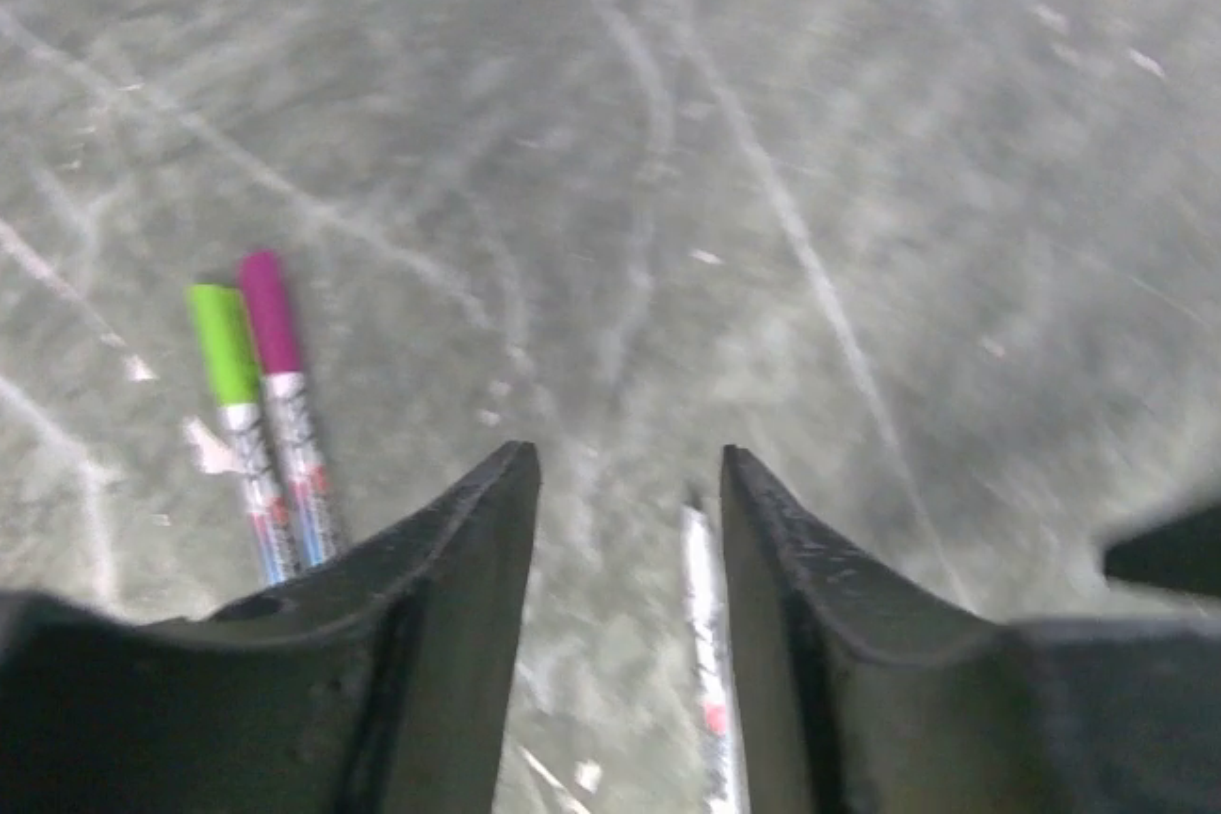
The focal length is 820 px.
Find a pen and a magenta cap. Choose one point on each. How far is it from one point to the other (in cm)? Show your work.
Pen: pixel (213, 300), depth ≈ 26.4 cm
Magenta cap: pixel (262, 291), depth ≈ 26.7 cm
Difference in the image plane ≈ 1.5 cm
Depth difference = 26.7 - 26.4 = 0.3 cm
Straight-line distance = sqrt(difference in the image plane^2 + depth difference^2) = sqrt(1.5^2 + 0.3^2) = 1.5 cm
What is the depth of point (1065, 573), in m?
0.28
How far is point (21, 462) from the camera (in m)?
0.26
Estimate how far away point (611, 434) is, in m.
0.28
